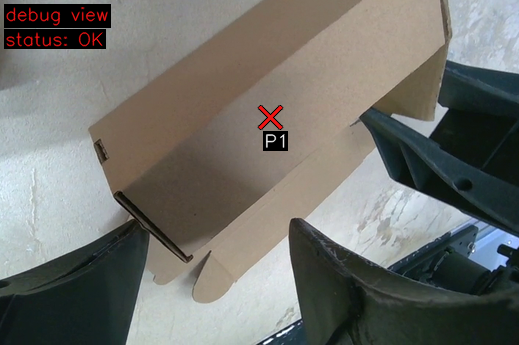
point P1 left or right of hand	Right.
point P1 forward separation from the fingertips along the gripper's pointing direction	2.6 centimeters.
